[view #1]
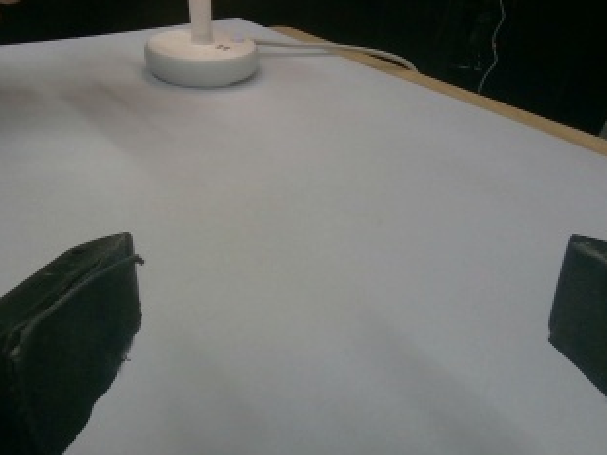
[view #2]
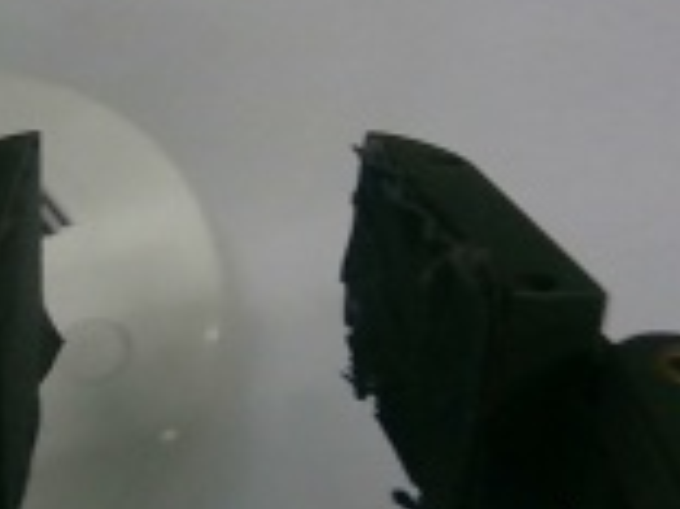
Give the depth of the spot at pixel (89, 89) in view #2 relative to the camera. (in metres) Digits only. 0.223
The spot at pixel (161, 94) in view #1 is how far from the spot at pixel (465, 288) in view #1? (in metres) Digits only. 0.323
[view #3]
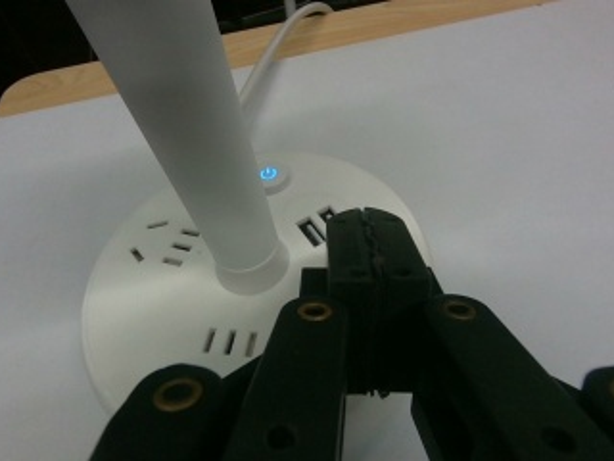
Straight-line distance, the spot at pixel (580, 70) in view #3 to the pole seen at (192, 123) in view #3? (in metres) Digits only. 0.241
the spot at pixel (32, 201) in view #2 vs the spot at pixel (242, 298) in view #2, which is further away spot at pixel (242, 298) in view #2
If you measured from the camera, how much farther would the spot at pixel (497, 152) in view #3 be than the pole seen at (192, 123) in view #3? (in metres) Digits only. 0.112
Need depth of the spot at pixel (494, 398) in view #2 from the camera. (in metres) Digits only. 0.082
